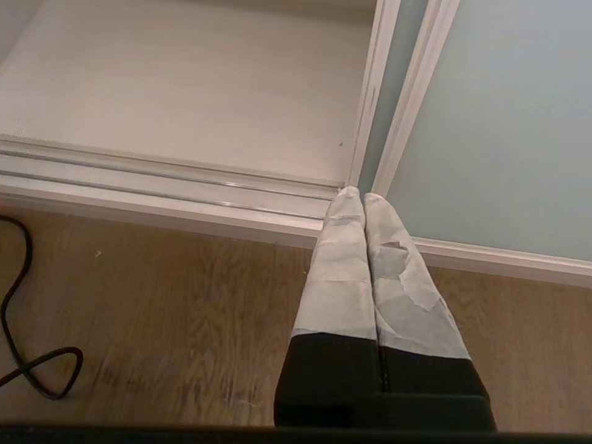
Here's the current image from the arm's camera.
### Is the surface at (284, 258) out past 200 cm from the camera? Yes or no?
No.

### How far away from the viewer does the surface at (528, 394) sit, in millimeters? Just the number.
644

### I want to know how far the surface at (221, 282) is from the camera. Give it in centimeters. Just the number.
73.1

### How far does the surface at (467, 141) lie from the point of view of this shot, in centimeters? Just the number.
47.1

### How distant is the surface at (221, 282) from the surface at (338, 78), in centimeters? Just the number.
47.9

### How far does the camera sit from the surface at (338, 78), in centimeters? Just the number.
83.1

